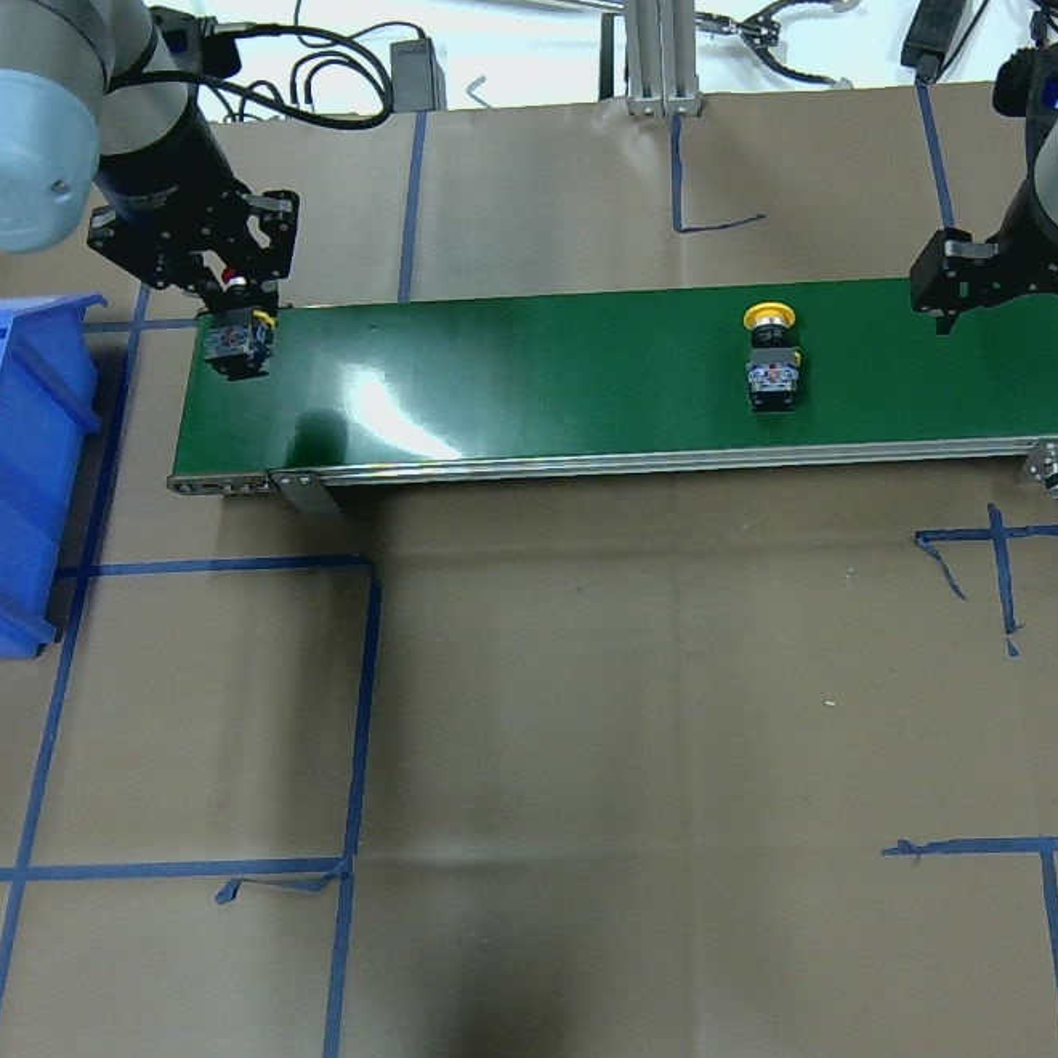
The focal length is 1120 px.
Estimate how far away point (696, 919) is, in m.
0.768
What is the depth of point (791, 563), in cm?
87.1
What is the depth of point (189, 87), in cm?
62.1
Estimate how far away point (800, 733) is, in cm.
81.8
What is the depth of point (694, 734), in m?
0.824
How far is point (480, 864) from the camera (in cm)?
79.3
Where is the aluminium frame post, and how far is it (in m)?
(661, 21), 0.971 m
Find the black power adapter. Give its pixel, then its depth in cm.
(936, 16), 120.7 cm
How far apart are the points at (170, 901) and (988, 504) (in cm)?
67.7
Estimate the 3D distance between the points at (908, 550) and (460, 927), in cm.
43.4
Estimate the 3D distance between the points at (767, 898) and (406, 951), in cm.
25.1
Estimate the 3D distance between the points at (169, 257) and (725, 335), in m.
0.403
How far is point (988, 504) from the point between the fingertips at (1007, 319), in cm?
18.2
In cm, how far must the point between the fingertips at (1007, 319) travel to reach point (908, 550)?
20.3
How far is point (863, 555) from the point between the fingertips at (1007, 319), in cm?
21.4
